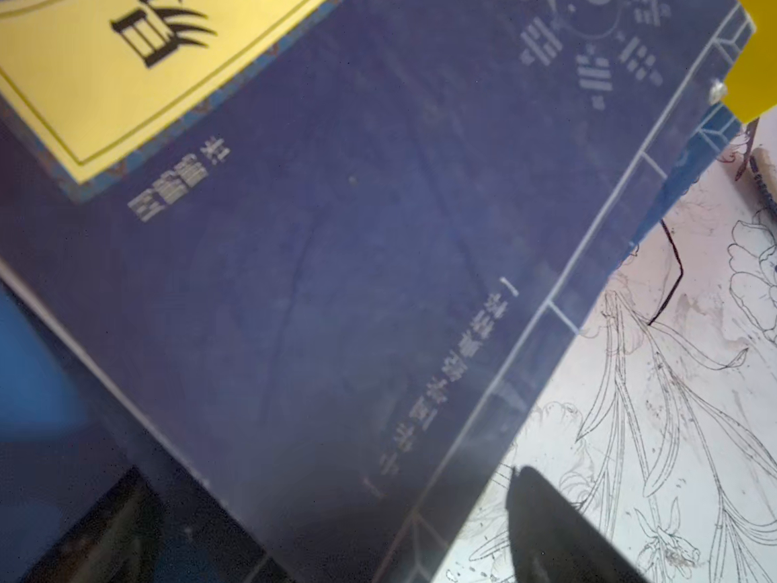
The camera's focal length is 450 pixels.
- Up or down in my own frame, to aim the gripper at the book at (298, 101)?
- up
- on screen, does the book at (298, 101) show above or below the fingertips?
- above
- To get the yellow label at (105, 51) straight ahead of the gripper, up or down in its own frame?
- up
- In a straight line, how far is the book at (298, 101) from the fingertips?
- approx. 3 inches
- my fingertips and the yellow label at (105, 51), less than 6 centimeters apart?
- no
